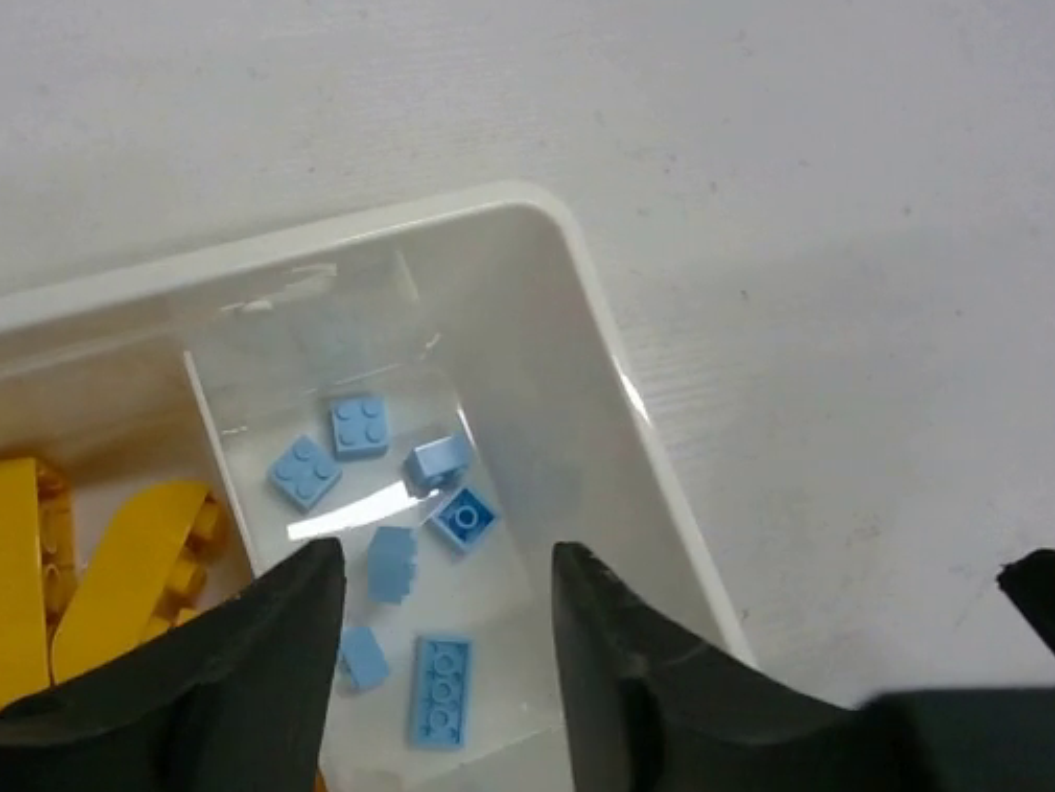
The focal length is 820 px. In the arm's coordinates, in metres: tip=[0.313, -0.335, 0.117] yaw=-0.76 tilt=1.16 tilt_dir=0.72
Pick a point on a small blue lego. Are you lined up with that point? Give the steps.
Small blue lego: pixel (439, 701)
Where the gripper would land, going straight down: (398, 610)
Error right in the image ≈ 0.013 m
Error up in the image ≈ -0.026 m
Image right, in the arm's axes = (cos(yaw), sin(yaw)) = (cos(-0.76), sin(-0.76)) = (0.725, -0.689)
Image up, in the arm's axes = (-sin(yaw), cos(yaw)) = (0.689, 0.725)
Move = error right · image right + error up · image up = 0.013 · (0.725, -0.689) + (-0.026) · (0.689, 0.725) = (-0.008, -0.028) m
Target = tip + move = (0.313, -0.335) + (-0.008, -0.028) = (0.305, -0.363) m
Length of the move = √((-0.008)² + (-0.028)²) = 0.029 m
Lined up (within 0.02 m)? 0.029 ≥ 0.02, so no
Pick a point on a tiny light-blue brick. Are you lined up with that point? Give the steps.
Tiny light-blue brick: pixel (362, 437)
Where the gripper would land, going straight down: (398, 610)
Error right in the image ≈ -0.014 m
Error up in the image ≈ 0.051 m
Image right, in the arm's axes = (cos(yaw), sin(yaw)) = (cos(-0.76), sin(-0.76)) = (0.725, -0.689)
Image up, in the arm's axes = (-sin(yaw), cos(yaw)) = (0.689, 0.725)
Move = error right · image right + error up · image up = -0.014 · (0.725, -0.689) + 0.051 · (0.689, 0.725) = (0.025, 0.047) m
Target = tip + move = (0.313, -0.335) + (0.025, 0.047) = (0.338, -0.288) m
Length of the move = √(0.025² + 0.047²) = 0.053 m
Lined up (within 0.02 m)? 0.053 ≥ 0.02, so no
